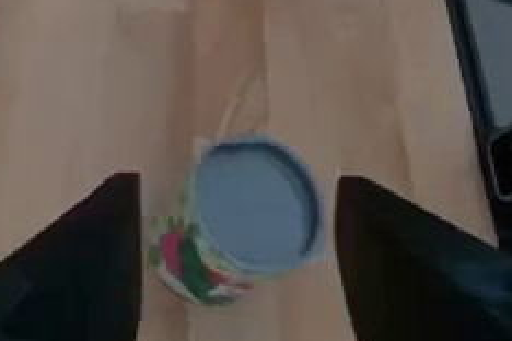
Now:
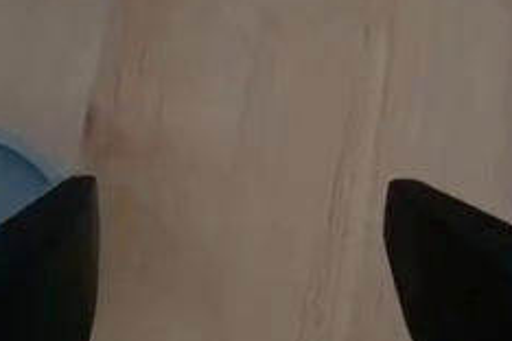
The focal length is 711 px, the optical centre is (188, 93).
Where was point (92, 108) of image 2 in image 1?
out of view
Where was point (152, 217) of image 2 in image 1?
out of view
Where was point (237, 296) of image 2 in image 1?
out of view
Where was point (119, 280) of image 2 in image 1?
out of view
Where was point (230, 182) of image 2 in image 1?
out of view
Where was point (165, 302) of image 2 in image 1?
out of view
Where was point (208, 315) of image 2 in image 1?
out of view
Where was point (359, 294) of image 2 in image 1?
out of view
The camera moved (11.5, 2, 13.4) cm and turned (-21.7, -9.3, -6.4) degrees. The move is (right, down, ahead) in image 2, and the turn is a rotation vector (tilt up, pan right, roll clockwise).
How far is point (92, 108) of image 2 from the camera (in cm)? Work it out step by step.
In image 1: out of view, so can't triangulate
Depth ~ 20.7 cm
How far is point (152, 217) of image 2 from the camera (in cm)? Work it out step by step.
In image 1: out of view, so can't triangulate
Depth ~ 20.8 cm
